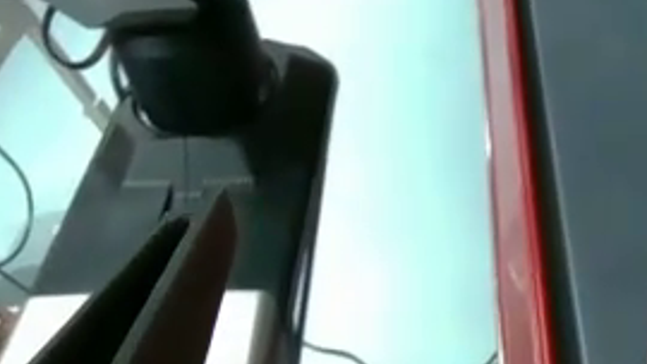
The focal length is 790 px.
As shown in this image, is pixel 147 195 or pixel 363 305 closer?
pixel 147 195

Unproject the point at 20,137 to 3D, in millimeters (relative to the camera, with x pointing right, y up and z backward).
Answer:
(-761, 106, -2198)

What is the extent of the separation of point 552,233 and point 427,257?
1.235 m

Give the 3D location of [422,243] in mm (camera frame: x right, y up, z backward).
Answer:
(194, -121, -1529)

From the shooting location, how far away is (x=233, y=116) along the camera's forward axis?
0.496 metres

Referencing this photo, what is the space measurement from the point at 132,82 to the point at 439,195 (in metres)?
1.154

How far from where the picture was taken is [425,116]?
177.8 cm

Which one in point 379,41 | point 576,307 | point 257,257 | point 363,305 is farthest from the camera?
point 379,41

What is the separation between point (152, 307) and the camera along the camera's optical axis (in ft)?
0.334

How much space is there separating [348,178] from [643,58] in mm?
1431

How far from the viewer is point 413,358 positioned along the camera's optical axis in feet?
4.462

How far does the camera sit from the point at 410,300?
4.741 feet

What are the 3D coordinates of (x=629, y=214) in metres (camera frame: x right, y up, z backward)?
(0.107, -0.011, -0.265)

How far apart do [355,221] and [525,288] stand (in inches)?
54.62

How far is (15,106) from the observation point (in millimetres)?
2327

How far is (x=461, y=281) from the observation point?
1.426 metres

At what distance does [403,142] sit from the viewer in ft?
5.722

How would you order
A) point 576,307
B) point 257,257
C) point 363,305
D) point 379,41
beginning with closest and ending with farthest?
point 576,307, point 257,257, point 363,305, point 379,41

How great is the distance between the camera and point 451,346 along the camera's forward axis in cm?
134.1

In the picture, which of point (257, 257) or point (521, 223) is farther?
point (257, 257)

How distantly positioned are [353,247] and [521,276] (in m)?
1.336

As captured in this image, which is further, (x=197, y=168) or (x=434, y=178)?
(x=434, y=178)

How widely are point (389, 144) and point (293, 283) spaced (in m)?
1.347
